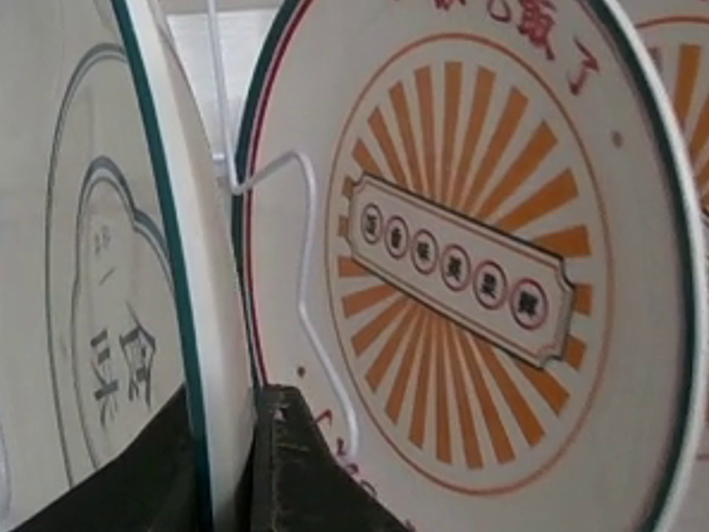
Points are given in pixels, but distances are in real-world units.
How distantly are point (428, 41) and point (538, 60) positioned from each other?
41 mm

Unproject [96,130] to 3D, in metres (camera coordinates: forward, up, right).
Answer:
(0.188, 0.028, -0.053)

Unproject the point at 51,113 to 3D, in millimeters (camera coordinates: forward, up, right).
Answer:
(199, 33, -66)

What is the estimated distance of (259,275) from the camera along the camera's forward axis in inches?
11.95

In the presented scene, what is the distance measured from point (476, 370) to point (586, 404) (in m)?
0.04

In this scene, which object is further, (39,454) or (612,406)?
(39,454)

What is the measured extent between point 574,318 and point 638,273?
24 mm

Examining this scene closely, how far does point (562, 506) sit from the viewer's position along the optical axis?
0.655ft

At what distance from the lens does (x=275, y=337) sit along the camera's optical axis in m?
0.30

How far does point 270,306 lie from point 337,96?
7.4cm

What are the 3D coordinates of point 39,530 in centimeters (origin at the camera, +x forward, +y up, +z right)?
(8.4, -2.5, -2.9)

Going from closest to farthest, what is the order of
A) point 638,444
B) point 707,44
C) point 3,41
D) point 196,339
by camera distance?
point 196,339 < point 638,444 < point 3,41 < point 707,44

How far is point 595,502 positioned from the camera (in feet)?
0.62

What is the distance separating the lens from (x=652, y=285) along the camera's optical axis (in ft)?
0.56

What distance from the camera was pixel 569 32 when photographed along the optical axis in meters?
0.18

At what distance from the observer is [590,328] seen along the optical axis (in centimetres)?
19.1

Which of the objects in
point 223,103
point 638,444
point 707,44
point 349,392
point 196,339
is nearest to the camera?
point 196,339

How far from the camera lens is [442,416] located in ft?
0.78

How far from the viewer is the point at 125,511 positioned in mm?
89

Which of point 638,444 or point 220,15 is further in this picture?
point 220,15

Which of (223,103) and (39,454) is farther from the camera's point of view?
(223,103)

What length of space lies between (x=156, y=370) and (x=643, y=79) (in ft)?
0.35

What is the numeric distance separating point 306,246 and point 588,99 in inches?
4.87
